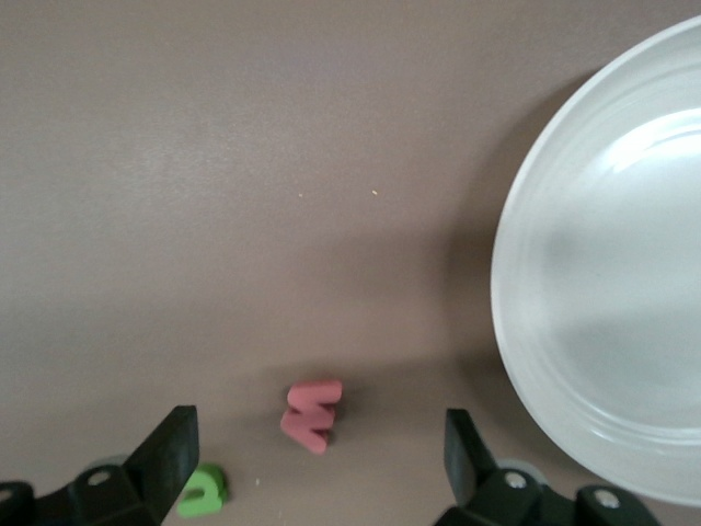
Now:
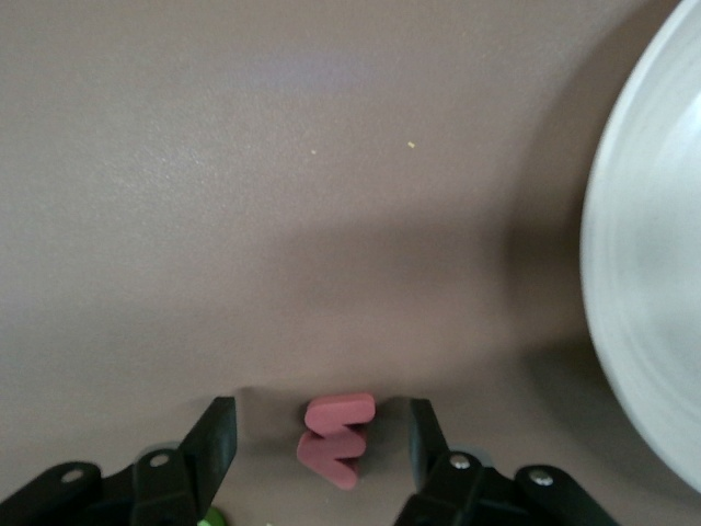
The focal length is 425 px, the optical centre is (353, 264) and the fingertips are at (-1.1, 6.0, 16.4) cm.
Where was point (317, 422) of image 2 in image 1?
[296, 401]
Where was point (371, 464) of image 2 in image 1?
[337, 434]
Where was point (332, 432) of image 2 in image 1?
[308, 409]
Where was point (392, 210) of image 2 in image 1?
[359, 241]
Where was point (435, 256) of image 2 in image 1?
[390, 277]
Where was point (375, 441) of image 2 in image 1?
[340, 416]
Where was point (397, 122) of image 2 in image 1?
[364, 175]
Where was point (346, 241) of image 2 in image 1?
[323, 263]
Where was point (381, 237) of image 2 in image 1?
[350, 261]
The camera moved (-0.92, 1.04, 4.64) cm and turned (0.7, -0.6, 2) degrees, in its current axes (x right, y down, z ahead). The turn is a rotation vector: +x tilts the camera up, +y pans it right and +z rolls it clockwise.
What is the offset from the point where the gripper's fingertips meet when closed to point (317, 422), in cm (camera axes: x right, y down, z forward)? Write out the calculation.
Same point in image 1: (296, 401)
Lens distortion: small
Corrected for the turn = (296, 401) rotated by (-0.7, 0.6, -2) degrees = (305, 408)
Disparity in y = 408 − 422 = -14 px
Pixels from centre = 408 − 264 = 144 px
Depth = (focal length × move down − pixels from centre × move ahead) ÷ disparity = (425 × 1.04 − 144 × 4.64) ÷ (-14) = (442 − 668.16) ÷ (-14) = -226.16 ÷ (-14) = 16.2 cm
Right of the camera = (x − centre x) × depth ÷ focal length = (317 − 353) × 16.2 ÷ 425 = -1.4 cm
Down from the camera = (y − centre y) × depth ÷ focal length = (422 − 264) × 16.2 ÷ 425 = 6.0 cm
Offset = (right, down, depth) − fingertips = (-1.4, 6.0, 16.2) − (-1.1, 6.0, 16.4) = (-0.3, 0.0, -0.2) cm
Would the fingertips close on that exact spot? yes
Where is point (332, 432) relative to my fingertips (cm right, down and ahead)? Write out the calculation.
Same point in image 1: (308, 409)
Lens distortion: small
Corrected for the turn = (308, 409) rotated by (-0.7, 0.6, -2) degrees = (318, 416)
Disparity in y = 416 − 432 = -16 px
Pixels from centre = 416 − 264 = 152 px
Depth = (focal length × move down − pixels from centre × move ahead) ÷ disparity = (425 × 1.04 − 152 × 4.64) ÷ (-16) = (442 − 705.28) ÷ (-16) = -263.28 ÷ (-16) = 16.5 cm
Right of the camera = (x − centre x) × depth ÷ focal length = (332 − 353) × 16.5 ÷ 425 = -0.8 cm
Down from the camera = (y − centre y) × depth ÷ focal length = (432 − 264) × 16.5 ÷ 425 = 6.5 cm
Offset = (right, down, depth) − fingertips = (-0.8, 6.5, 16.5) − (-1.1, 6.0, 16.4) = (0.3, 0.5, 0.1) cm
Would the fingertips close on that exact spot? yes
